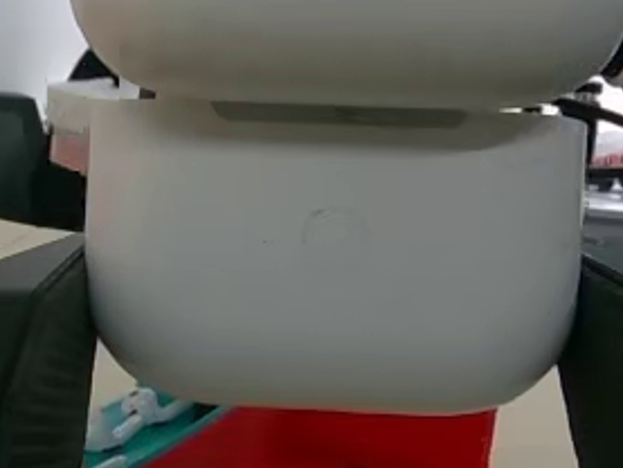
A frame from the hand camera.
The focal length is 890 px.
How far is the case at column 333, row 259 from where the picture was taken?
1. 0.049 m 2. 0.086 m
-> 2
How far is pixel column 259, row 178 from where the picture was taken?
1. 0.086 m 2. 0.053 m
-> 1
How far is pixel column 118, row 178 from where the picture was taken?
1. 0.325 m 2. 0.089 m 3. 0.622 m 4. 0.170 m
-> 2
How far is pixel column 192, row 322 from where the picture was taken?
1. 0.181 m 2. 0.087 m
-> 2
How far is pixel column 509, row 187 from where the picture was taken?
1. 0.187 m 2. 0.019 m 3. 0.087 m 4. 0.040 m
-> 3
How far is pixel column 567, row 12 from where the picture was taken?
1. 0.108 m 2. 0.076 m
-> 2
